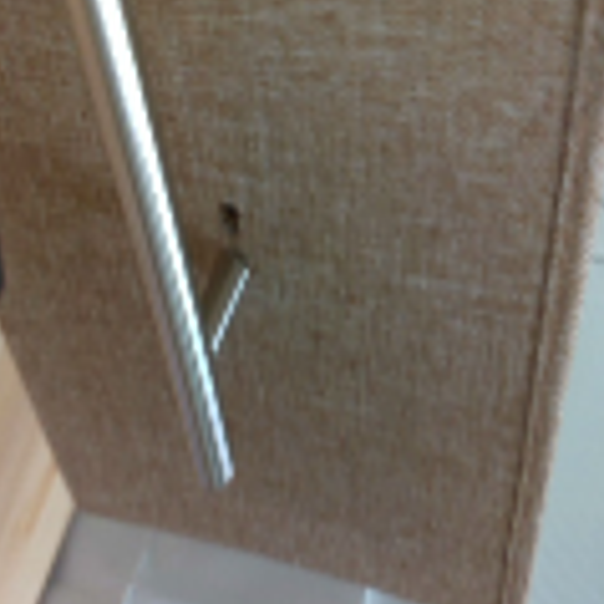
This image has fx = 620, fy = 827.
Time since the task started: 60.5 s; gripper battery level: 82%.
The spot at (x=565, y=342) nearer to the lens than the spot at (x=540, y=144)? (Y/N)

N.

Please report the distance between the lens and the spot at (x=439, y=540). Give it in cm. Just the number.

23.1

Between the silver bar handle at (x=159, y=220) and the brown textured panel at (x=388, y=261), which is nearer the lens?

silver bar handle

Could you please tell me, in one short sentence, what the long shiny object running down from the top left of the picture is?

It is a metal bar handle.

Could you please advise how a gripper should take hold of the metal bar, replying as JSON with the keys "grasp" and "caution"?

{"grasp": "Close the fingers around the long bar, away from the post that joins it to the panel.", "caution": "Avoid scraping the woven-looking surface behind it."}

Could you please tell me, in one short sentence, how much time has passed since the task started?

60.5 s have passed since the task started.

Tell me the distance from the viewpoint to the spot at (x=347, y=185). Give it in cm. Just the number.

16.2

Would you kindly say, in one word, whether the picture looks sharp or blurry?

Blurry

